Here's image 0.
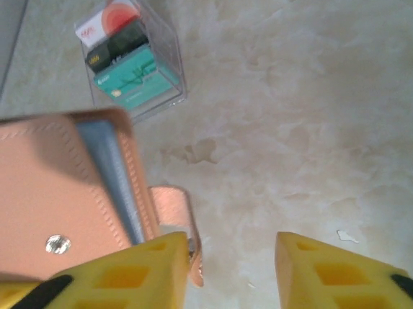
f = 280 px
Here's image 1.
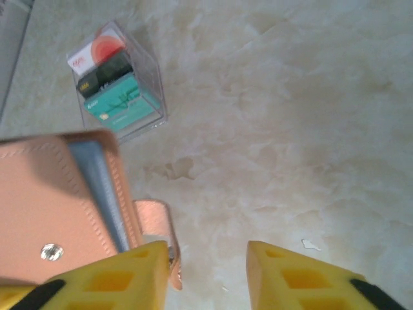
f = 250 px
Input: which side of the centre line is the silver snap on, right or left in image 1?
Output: Left.
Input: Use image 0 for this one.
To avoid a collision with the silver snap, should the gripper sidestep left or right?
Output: Right.
